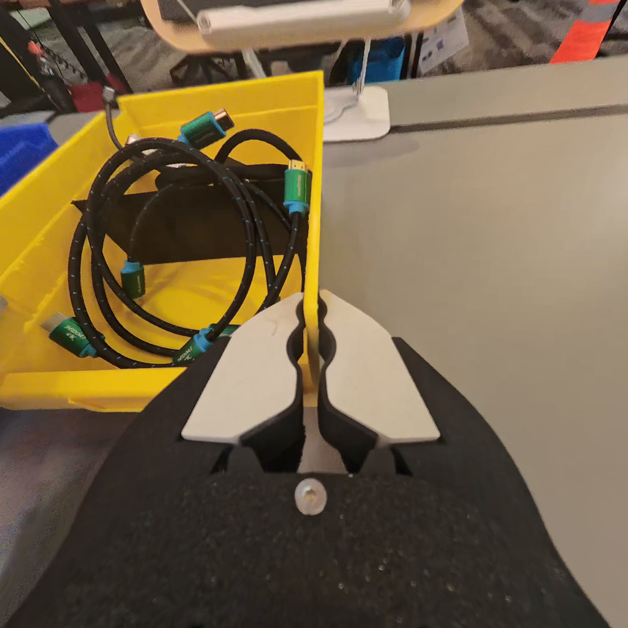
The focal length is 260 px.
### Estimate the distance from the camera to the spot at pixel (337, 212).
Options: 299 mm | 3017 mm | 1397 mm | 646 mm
299 mm

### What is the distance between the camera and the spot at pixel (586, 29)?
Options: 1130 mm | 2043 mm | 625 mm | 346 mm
1130 mm

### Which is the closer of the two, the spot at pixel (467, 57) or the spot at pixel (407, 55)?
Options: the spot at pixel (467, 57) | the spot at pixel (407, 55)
the spot at pixel (407, 55)

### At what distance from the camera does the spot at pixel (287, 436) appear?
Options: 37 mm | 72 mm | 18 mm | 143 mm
72 mm

